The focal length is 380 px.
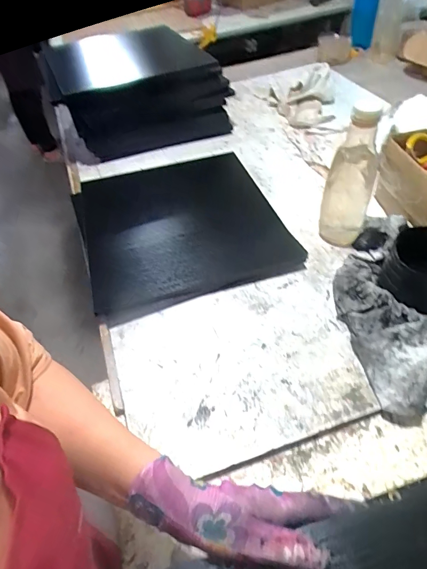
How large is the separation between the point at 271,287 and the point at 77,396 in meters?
0.367

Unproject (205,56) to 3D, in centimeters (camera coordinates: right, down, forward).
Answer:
(-2.4, -66.6, 112.3)

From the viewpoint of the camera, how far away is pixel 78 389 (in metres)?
0.379

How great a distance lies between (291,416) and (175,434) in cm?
14.5

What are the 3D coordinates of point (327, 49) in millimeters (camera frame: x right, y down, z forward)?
(500, -1029, 1688)

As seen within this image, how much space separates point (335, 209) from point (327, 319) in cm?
20.7

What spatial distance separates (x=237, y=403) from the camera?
19.49 inches

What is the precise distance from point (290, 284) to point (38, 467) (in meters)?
0.468

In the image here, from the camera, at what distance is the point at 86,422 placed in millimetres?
355

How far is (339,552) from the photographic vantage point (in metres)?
0.298

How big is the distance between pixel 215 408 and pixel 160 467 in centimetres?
16.7

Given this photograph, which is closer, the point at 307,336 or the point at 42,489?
the point at 42,489

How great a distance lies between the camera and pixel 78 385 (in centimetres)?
38.7

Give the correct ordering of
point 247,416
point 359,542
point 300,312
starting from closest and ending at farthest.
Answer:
point 359,542 < point 247,416 < point 300,312

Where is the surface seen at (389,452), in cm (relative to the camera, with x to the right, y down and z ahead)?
(21.1, 20.1, 46.0)

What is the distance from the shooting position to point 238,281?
643mm

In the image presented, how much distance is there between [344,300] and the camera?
1.872 ft

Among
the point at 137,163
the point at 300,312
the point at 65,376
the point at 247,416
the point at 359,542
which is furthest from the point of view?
the point at 137,163

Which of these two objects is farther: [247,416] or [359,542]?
[247,416]

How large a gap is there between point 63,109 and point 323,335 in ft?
3.571

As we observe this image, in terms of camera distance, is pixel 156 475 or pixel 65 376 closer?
pixel 156 475

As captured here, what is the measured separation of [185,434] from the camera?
1.553ft

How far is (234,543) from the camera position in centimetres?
28.7
